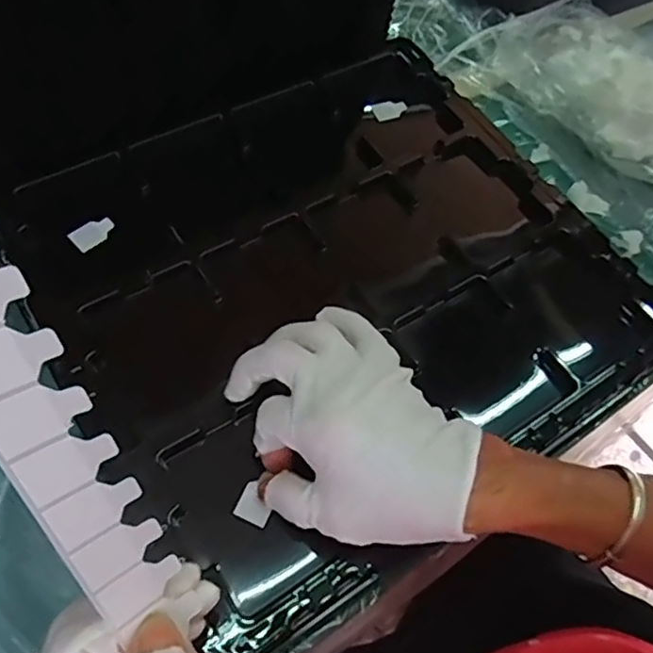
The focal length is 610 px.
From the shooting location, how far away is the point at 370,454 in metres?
0.285

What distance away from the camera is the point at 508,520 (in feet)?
0.939

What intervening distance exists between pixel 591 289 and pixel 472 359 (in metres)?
0.094

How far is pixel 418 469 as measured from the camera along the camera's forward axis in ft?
0.938

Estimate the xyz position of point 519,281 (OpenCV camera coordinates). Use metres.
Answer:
(0.135, -0.032, 0.426)

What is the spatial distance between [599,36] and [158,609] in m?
0.640

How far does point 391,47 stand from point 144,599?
0.459 meters

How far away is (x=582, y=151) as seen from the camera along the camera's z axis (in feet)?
1.838

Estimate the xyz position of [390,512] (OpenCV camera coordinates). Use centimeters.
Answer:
(3.0, 8.8, 28.9)

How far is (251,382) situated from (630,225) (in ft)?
1.246

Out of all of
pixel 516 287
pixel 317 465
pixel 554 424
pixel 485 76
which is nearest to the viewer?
pixel 317 465

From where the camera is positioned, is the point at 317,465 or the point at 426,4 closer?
the point at 317,465

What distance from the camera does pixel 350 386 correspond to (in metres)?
0.309

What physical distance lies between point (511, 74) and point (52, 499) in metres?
0.563

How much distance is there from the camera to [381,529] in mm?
293

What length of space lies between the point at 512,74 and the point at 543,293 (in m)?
0.278

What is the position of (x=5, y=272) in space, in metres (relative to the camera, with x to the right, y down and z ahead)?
(-0.084, -0.014, 0.158)

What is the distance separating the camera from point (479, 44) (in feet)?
1.986

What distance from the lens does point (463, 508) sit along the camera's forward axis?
11.10 inches

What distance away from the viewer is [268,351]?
0.329 meters

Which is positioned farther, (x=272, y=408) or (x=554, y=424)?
(x=554, y=424)

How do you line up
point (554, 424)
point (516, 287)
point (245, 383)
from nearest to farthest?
point (245, 383), point (554, 424), point (516, 287)
